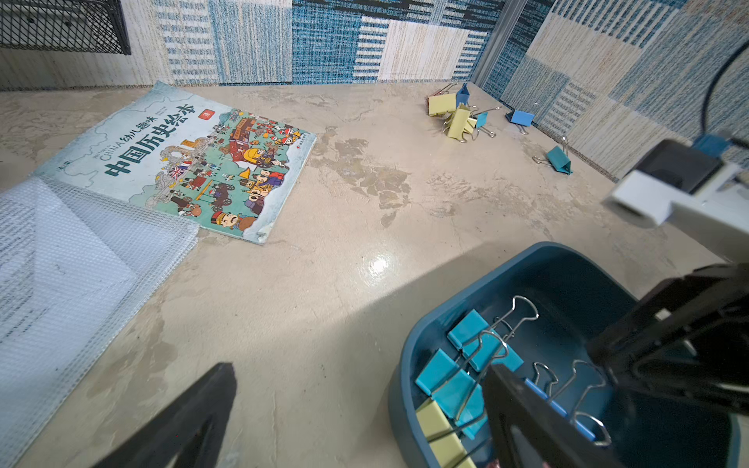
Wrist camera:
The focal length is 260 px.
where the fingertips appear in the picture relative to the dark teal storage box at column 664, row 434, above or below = above
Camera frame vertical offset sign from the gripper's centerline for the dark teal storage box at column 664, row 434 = down
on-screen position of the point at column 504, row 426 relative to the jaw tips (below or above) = below
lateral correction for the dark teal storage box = right
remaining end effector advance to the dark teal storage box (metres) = 0.049
